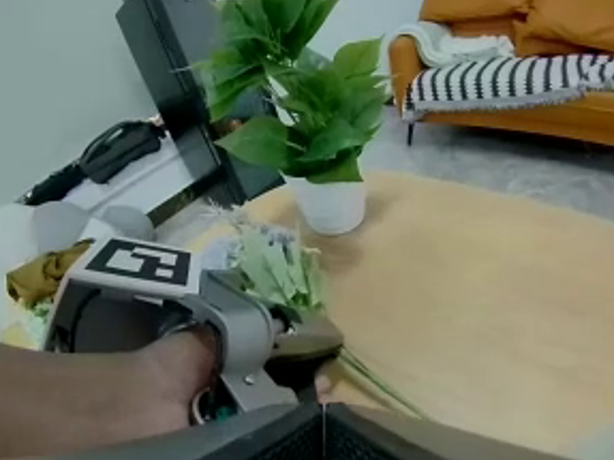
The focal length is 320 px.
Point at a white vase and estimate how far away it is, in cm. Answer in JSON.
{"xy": [332, 206], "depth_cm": 39.8}
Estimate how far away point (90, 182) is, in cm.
146.8
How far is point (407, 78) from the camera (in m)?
1.378
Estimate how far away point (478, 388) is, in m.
0.228
